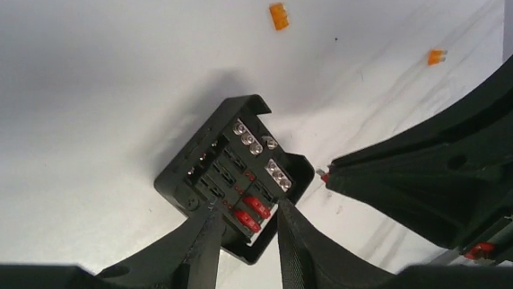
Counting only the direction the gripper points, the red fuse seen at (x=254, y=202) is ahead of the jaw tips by 51 millimeters.
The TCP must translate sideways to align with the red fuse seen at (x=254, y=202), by 9 millimeters right.
